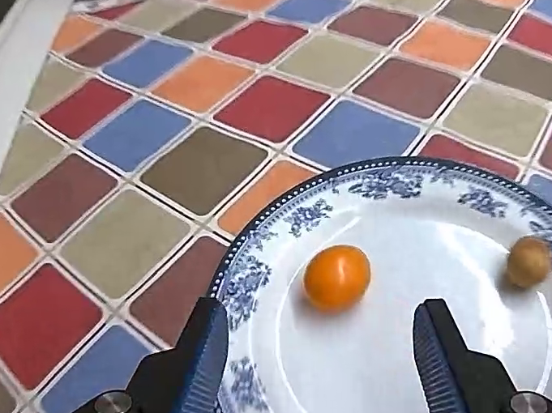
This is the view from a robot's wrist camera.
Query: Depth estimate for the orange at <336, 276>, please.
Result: I'd estimate 23.8 centimetres.
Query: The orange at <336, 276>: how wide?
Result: roughly 3.3 centimetres
